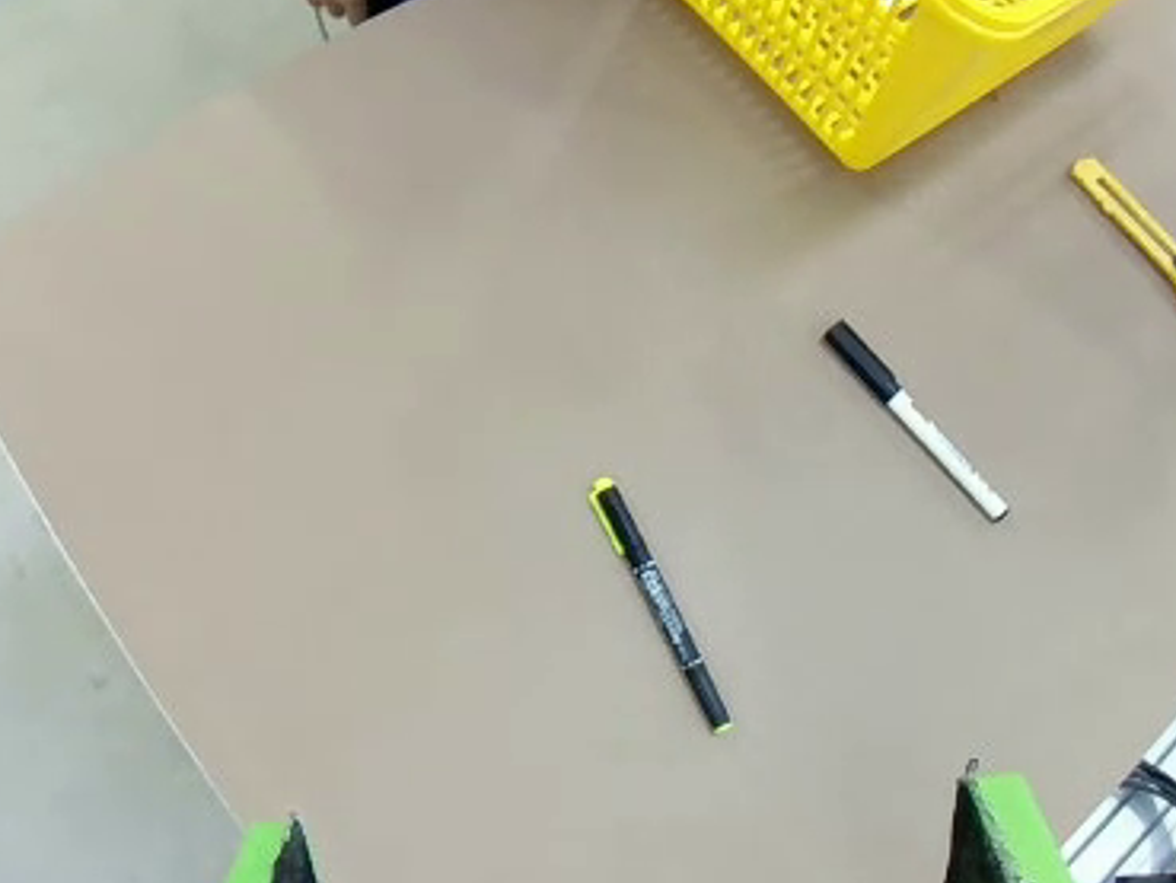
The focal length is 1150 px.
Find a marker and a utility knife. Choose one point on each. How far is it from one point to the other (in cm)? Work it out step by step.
Marker: pixel (919, 415), depth ≈ 59.4 cm
Utility knife: pixel (1152, 247), depth ≈ 65.7 cm
Gap in the image plane ≈ 21.6 cm
Depth gap = 65.7 - 59.4 = 6.3 cm
Total distance = √(gap in the image plane² + depth gap²) = √(21.6² + 6.3²) = 22.5 cm
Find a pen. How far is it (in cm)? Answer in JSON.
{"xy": [658, 604], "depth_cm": 54.3}
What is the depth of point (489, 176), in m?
0.612
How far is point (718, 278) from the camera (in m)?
0.610
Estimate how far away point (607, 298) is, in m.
0.598
